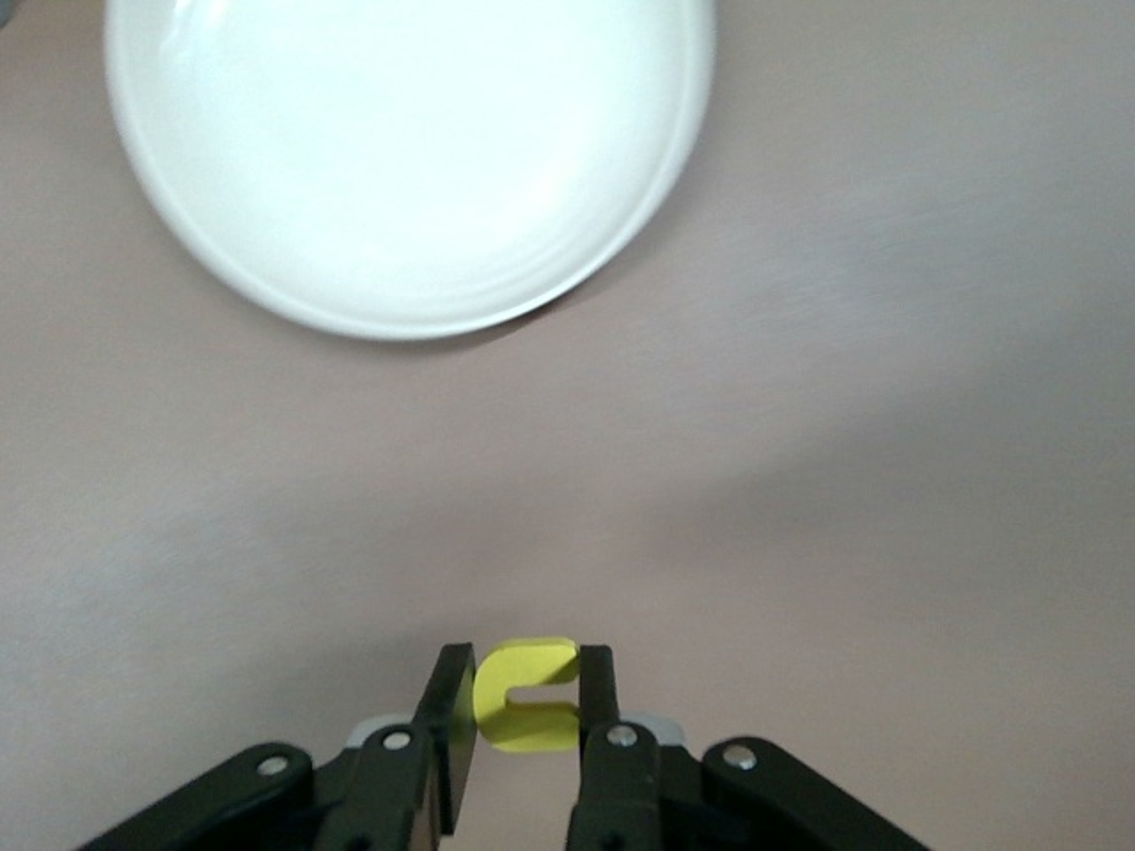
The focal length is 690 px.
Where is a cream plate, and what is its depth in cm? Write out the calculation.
Location: (396, 169)
Opposite edges: (135, 169), (680, 169)
Apparent span = 680 − 135 = 545 px
True span ≈ 18.5 cm
Distance = focal length × true span / apparent span = 690 × 18.5 / 545 = 23.4 cm
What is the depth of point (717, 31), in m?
0.254
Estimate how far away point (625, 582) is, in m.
0.256
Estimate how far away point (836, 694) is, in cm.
25.7
